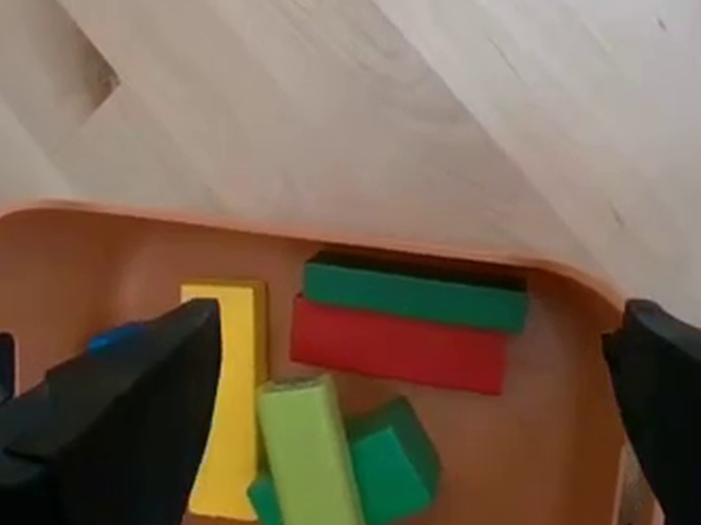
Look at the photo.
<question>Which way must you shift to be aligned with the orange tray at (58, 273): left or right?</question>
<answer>left</answer>
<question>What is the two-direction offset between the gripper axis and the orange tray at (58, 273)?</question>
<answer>11.6 cm left / 5.1 cm down</answer>
